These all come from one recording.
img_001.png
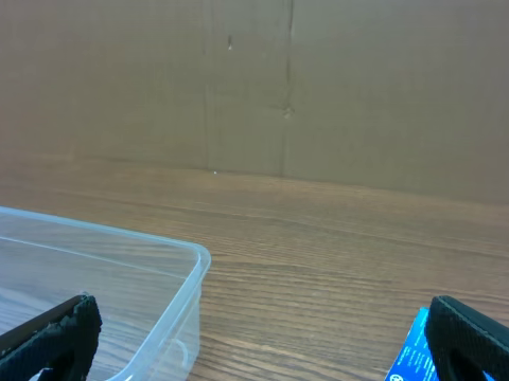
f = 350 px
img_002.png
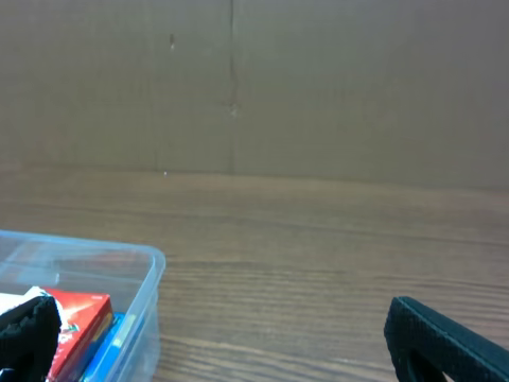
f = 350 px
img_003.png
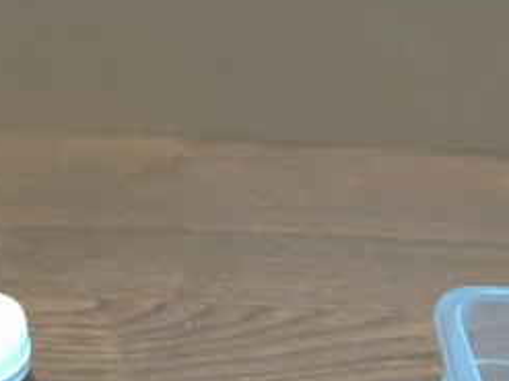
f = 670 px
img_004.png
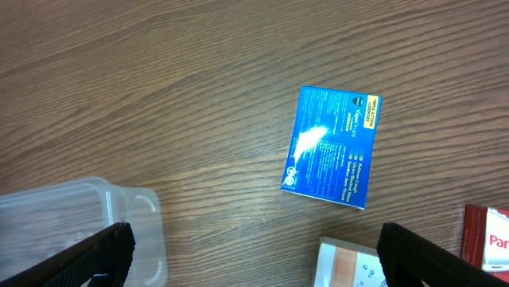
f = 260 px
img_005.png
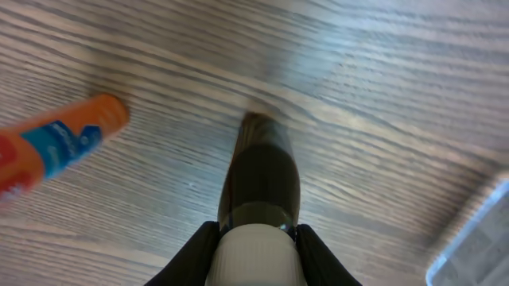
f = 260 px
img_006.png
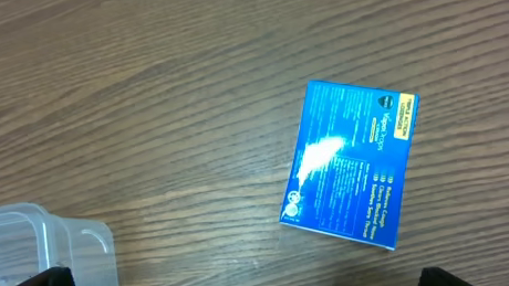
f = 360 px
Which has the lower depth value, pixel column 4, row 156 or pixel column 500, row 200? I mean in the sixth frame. pixel column 500, row 200
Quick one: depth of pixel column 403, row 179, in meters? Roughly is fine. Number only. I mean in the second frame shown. 0.63
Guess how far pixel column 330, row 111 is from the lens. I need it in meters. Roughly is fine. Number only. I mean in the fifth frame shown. 0.16
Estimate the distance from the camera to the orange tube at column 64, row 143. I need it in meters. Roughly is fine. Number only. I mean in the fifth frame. 0.11
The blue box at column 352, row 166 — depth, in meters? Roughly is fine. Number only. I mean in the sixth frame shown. 0.26
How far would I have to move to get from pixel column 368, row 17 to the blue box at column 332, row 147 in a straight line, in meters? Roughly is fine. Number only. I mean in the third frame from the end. 0.17
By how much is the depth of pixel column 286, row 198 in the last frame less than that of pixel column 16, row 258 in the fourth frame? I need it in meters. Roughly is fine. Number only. 0.06
